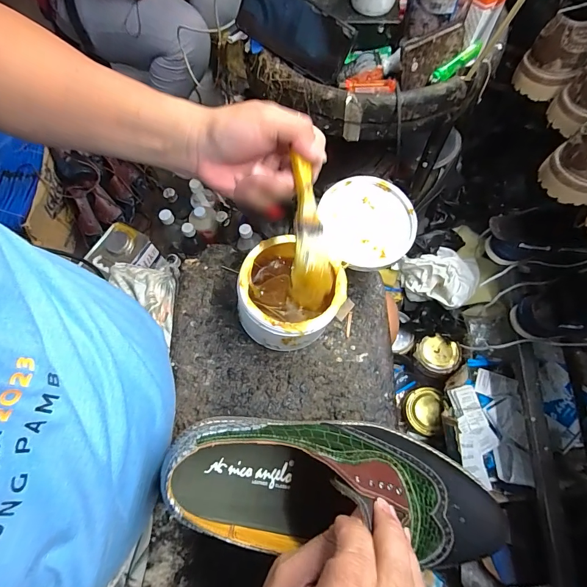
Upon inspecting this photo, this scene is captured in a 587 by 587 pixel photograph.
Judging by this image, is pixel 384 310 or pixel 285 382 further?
pixel 384 310

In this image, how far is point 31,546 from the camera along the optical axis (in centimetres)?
20.6

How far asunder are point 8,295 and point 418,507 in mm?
320

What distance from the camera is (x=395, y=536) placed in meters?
0.199

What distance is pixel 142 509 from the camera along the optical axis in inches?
11.69

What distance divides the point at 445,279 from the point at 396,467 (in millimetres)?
516

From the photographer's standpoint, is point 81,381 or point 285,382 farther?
point 285,382

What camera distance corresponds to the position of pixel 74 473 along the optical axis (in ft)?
0.739

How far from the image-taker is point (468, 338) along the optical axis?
28.91 inches

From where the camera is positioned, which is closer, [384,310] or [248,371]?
[248,371]

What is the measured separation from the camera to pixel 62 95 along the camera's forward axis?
288 millimetres

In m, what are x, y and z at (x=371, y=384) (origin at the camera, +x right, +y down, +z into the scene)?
(0.089, 0.104, 0.400)

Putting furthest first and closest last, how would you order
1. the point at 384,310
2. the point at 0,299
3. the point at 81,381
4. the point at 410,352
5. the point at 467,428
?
the point at 410,352, the point at 467,428, the point at 384,310, the point at 81,381, the point at 0,299

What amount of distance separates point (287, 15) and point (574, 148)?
2.351 feet

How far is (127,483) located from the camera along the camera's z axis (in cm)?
27.1

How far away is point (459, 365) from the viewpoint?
0.767 m

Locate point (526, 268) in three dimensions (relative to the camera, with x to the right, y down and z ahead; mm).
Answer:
(482, -52, 724)

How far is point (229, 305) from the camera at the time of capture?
1.345ft

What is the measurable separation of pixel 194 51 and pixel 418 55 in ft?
2.140

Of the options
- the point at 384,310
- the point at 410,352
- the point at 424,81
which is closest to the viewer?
the point at 384,310

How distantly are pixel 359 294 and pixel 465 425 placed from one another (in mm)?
433

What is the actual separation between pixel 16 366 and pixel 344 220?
0.313 m

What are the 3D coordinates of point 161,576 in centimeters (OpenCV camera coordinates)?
(-11.5, 24.8, 30.6)
